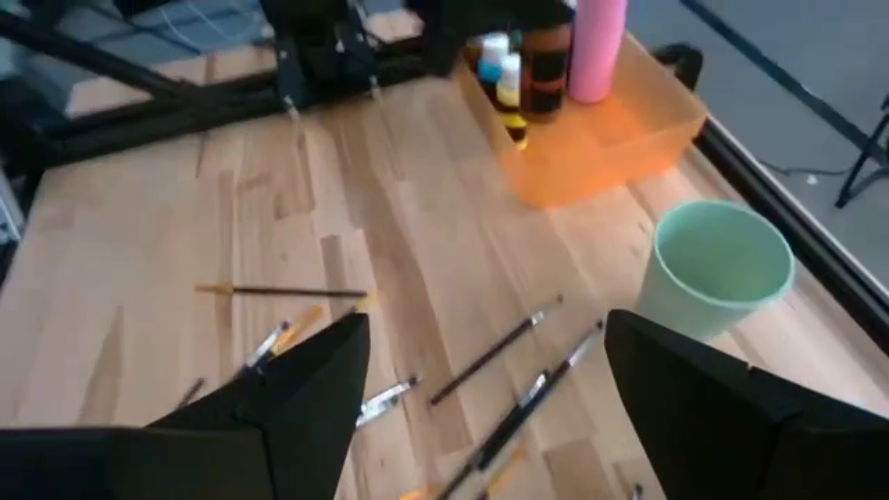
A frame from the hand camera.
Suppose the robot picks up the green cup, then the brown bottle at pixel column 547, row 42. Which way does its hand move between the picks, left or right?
left
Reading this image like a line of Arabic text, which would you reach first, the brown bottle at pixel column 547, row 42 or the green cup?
the green cup
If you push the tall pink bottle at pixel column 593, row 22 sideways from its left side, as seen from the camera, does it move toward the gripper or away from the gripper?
away from the gripper
